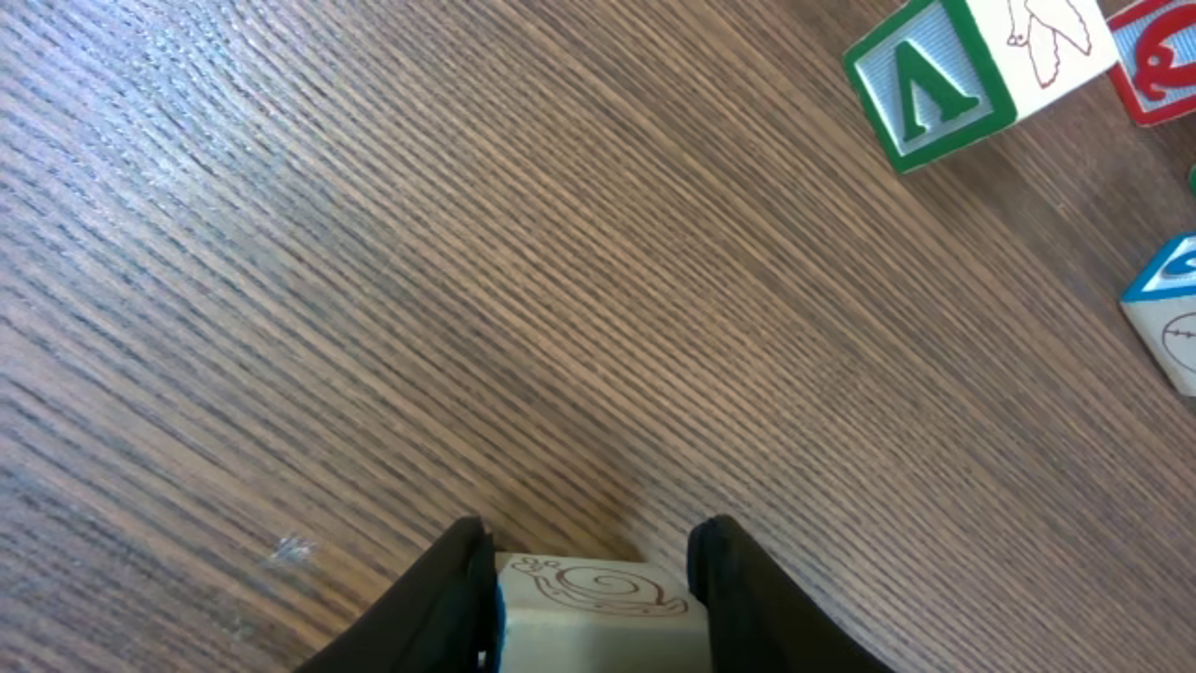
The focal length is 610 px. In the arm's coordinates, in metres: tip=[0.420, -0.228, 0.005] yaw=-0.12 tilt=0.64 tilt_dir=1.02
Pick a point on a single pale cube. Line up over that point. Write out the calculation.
Single pale cube: pixel (598, 602)
Going straight down, the gripper lands at: (594, 552)
Offset right in the image ≈ -0.004 m
Offset up in the image ≈ -0.003 m
Image right, in the arm's axes = (cos(yaw), sin(yaw)) = (cos(-0.12), sin(-0.12)) = (0.993, -0.120)
Image up, in the arm's axes = (-sin(yaw), cos(yaw)) = (0.120, 0.993)
Move = offset right * image right + offset up * image up = -0.004 * (0.993, -0.120) + (-0.003) * (0.120, 0.993) = (-0.004, -0.002) m
New position = tip + move = (0.420, -0.228) + (-0.004, -0.002) = (0.416, -0.230) m
Distance to move = sqrt((-0.004)^2 + (-0.002)^2) = 0.004 m
Already lined up (within 0.02 m)? 0.004 < 0.02, so yes
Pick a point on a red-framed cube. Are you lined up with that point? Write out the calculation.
Red-framed cube: pixel (1157, 55)
Going straight down, the gripper lands at: (594, 552)
Offset right in the image ≈ 0.142 m
Offset up in the image ≈ 0.111 m
Image right, in the arm's axes = (cos(yaw), sin(yaw)) = (cos(-0.12), sin(-0.12)) = (0.993, -0.120)
Image up, in the arm's axes = (-sin(yaw), cos(yaw)) = (0.120, 0.993)
Move = offset right * image right + offset up * image up = 0.142 * (0.993, -0.120) + 0.111 * (0.120, 0.993) = (0.154, 0.093) m
New position = tip + move = (0.420, -0.228) + (0.154, 0.093) = (0.574, -0.135) m
Distance to move = sqrt(0.154^2 + 0.093^2) = 0.180 m
Lined up (within 0.02 m)? 0.180 >= 0.02, so no
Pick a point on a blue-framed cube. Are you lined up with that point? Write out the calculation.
Blue-framed cube: pixel (1167, 307)
Going straight down, the gripper lands at: (594, 552)
Offset right in the image ≈ 0.139 m
Offset up in the image ≈ 0.048 m
Image right, in the arm's axes = (cos(yaw), sin(yaw)) = (cos(-0.12), sin(-0.12)) = (0.993, -0.120)
Image up, in the arm's axes = (-sin(yaw), cos(yaw)) = (0.120, 0.993)
Move = offset right * image right + offset up * image up = 0.139 * (0.993, -0.120) + 0.048 * (0.120, 0.993) = (0.144, 0.031) m
New position = tip + move = (0.420, -0.228) + (0.144, 0.031) = (0.564, -0.197) m
Distance to move = sqrt(0.144^2 + 0.031^2) = 0.147 m
Lined up (within 0.02 m)? 0.147 >= 0.02, so no
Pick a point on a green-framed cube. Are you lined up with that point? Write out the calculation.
Green-framed cube: pixel (929, 85)
Going straight down, the gripper lands at: (594, 552)
Offset right in the image ≈ 0.066 m
Offset up in the image ≈ 0.088 m
Image right, in the arm's axes = (cos(yaw), sin(yaw)) = (cos(-0.12), sin(-0.12)) = (0.993, -0.120)
Image up, in the arm's axes = (-sin(yaw), cos(yaw)) = (0.120, 0.993)
Move = offset right * image right + offset up * image up = 0.066 * (0.993, -0.120) + 0.088 * (0.120, 0.993) = (0.076, 0.079) m
New position = tip + move = (0.420, -0.228) + (0.076, 0.079) = (0.496, -0.149) m
Distance to move = sqrt(0.076^2 + 0.079^2) = 0.110 m
Lined up (within 0.02 m)? 0.110 >= 0.02, so no
